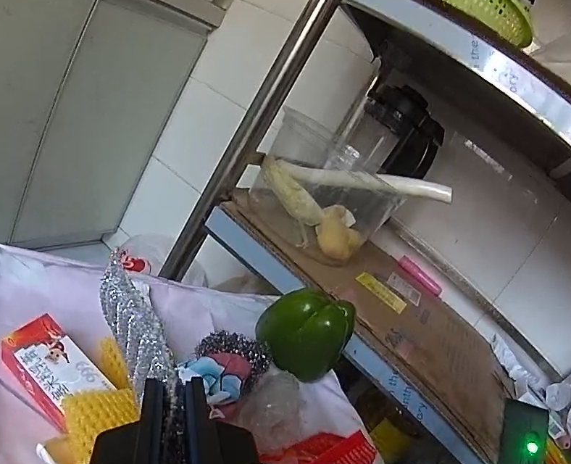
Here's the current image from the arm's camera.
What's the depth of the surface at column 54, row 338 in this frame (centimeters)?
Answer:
The z-distance from the camera to the surface at column 54, row 338 is 25.9 cm.
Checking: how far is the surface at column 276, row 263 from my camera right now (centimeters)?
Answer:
From where the picture was taken, the surface at column 276, row 263 is about 60.1 cm away.
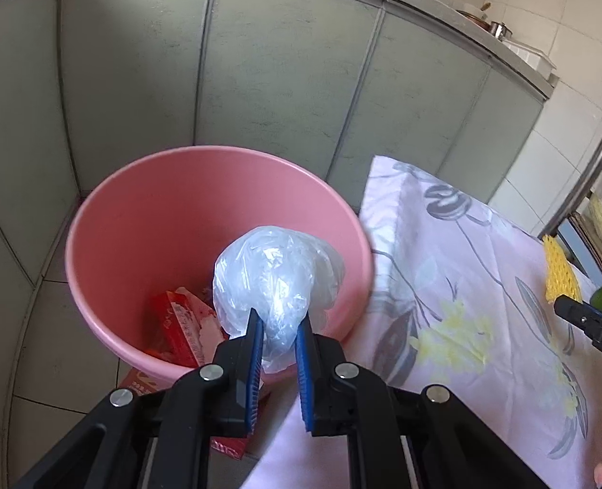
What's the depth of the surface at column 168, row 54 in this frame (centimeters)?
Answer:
The z-distance from the camera to the surface at column 168, row 54 is 51.7 cm.
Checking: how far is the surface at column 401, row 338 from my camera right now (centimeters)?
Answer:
From where the picture was taken, the surface at column 401, row 338 is about 18.2 cm away.
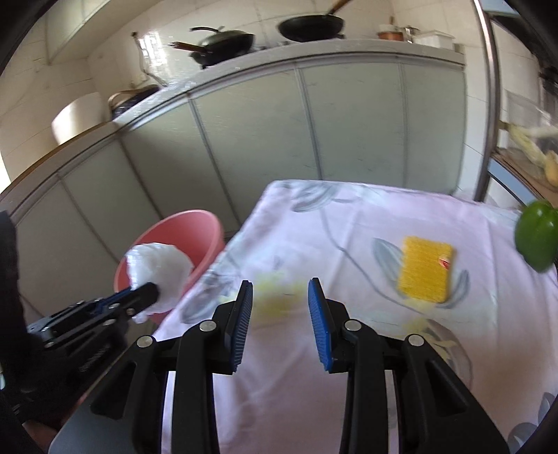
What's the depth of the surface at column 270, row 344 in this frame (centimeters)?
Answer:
The z-distance from the camera to the surface at column 270, row 344 is 18.4 cm.
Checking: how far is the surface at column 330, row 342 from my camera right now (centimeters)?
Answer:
From where the picture was taken, the surface at column 330, row 342 is about 7.0 cm away.
